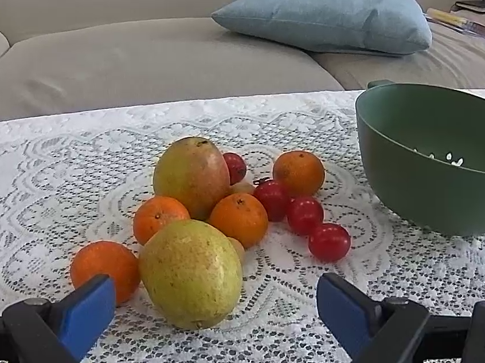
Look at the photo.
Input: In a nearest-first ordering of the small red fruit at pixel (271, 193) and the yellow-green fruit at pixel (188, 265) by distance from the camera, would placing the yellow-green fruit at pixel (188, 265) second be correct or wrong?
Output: wrong
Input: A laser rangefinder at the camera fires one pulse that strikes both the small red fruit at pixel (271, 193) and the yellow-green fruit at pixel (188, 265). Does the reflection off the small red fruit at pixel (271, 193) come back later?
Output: yes
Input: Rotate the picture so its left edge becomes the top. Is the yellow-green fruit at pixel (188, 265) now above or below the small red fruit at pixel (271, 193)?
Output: above
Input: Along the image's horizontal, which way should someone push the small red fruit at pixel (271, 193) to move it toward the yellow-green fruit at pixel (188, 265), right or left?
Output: left
